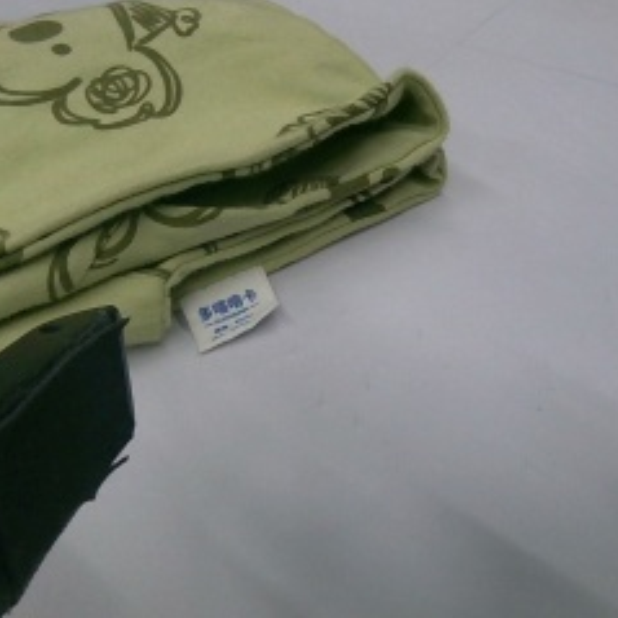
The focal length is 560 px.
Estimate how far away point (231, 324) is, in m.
0.15
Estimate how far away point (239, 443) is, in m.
0.13
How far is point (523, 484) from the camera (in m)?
0.12
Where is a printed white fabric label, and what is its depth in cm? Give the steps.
Position in the image: (231, 309)
Edge pixels: (189, 327), (269, 287)
Span in pixels = √((269 − 189)² + (327 − 287)²) = 89 px
Real span ≈ 2.5 cm
Depth = focal length × real span ÷ span in pixels = 560 × 2.5 ÷ 89 = 15.7 cm
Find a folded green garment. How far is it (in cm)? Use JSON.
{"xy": [71, 164], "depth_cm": 15.4}
